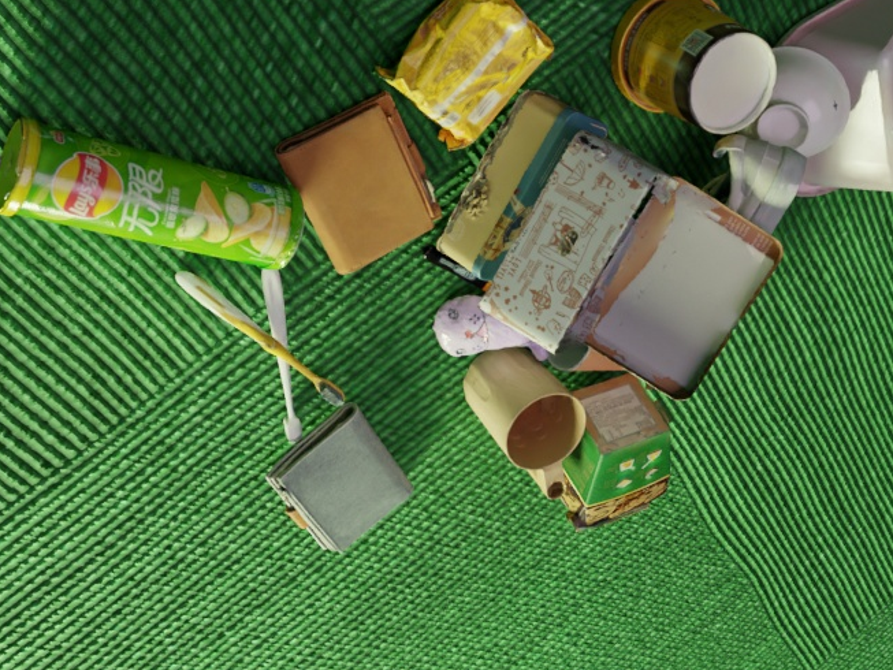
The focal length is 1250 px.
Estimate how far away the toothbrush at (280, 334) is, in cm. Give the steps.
Opposite edges: (269, 268), (294, 442)
Real size across the line of sight ≈ 15.3 cm
Size in the image = √((294 - 269)² + (442 - 268)²) = 176 px
Depth = focal length · real size / size in the image = 1250 · 15.3 / 176 = 108.7 cm
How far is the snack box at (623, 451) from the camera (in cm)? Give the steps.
Opposite edges: (617, 376), (616, 519)
Real size across the line of sight ≈ 14.2 cm
Size in the image = √((617 - 616)² + (519 - 376)²) = 143 px
Depth = focal length · real size / size in the image = 1250 · 14.2 / 143 = 124.1 cm
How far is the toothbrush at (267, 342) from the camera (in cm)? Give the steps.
Opposite edges: (178, 272), (343, 404)
Real size across the line of sight ≈ 17.9 cm
Size in the image = √((343 - 178)² + (404 - 272)²) = 211 px
Depth = focal length · real size / size in the image = 1250 · 17.9 / 211 = 106.0 cm
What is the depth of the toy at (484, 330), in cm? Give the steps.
Opposite edges: (439, 345), (545, 350)
Real size across the line of sight ≈ 9.8 cm
Size in the image = √((545 - 439)² + (350 - 345)²) = 106 px
Depth = focal length · real size / size in the image = 1250 · 9.8 / 106 = 115.6 cm
